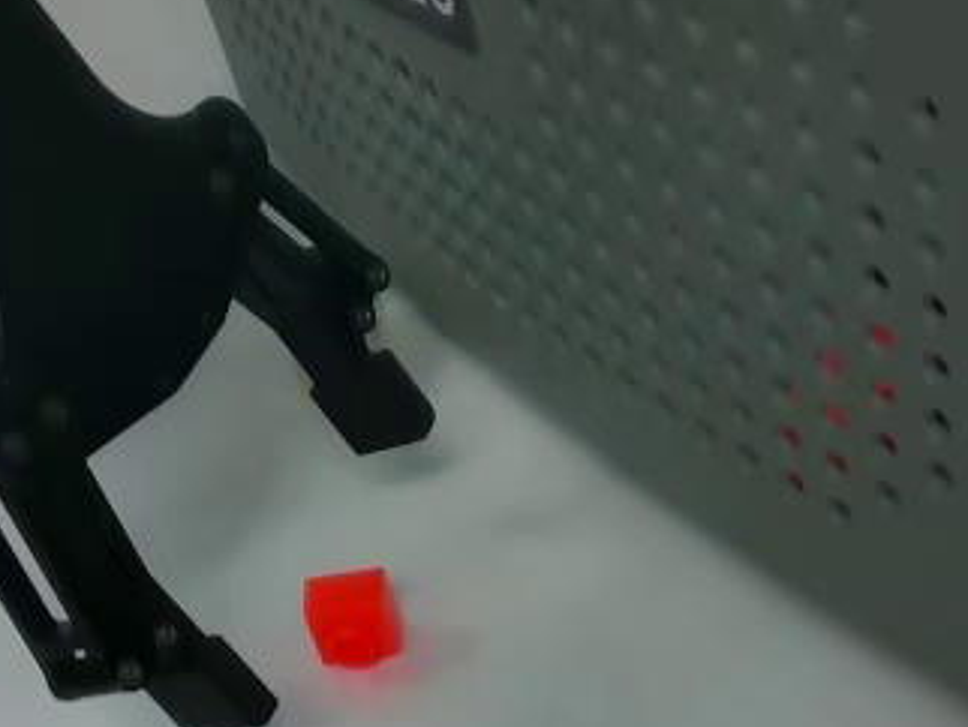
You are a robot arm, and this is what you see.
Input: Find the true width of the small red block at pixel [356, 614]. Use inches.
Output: approximately 0.8 in
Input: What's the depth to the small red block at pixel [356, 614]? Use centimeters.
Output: approximately 34.3 cm
